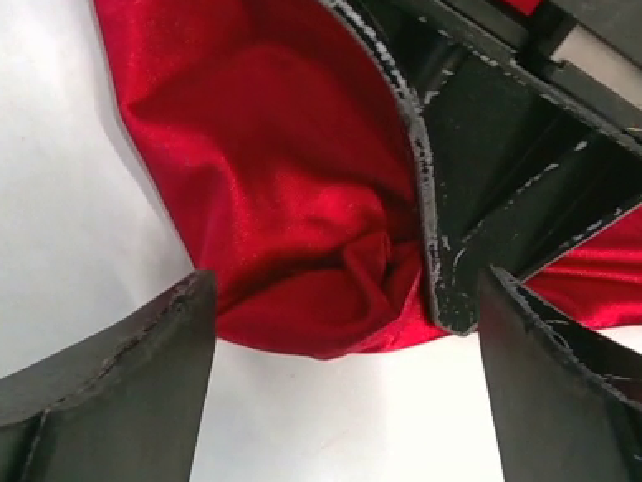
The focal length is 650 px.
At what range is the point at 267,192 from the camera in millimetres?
189

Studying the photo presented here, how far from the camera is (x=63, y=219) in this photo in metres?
0.179

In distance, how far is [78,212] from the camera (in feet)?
0.592

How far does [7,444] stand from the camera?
0.199 ft

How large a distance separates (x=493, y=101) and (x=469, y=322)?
70 millimetres

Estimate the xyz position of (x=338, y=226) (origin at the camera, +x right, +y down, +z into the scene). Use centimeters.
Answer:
(0.5, -0.5, 19.7)

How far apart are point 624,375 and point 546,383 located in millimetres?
14

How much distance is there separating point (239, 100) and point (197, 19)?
0.028 metres

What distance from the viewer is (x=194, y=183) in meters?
0.185

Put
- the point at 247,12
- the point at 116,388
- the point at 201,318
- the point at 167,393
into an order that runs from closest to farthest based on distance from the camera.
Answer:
the point at 116,388 < the point at 167,393 < the point at 201,318 < the point at 247,12

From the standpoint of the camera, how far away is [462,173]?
0.520 ft

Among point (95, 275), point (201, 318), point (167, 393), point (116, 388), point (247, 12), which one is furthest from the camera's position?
point (247, 12)

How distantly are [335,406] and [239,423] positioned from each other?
0.096ft

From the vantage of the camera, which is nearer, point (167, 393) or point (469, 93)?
point (167, 393)

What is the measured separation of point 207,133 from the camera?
186mm

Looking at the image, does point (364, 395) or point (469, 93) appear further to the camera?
point (364, 395)

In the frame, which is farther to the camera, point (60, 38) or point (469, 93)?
point (60, 38)

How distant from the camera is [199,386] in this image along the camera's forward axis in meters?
0.131

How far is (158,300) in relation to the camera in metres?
0.122

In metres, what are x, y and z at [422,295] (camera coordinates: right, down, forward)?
(0.030, 0.016, 0.188)

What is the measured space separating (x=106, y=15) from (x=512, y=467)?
0.160 meters

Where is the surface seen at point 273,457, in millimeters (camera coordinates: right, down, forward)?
(-14, 63, 188)
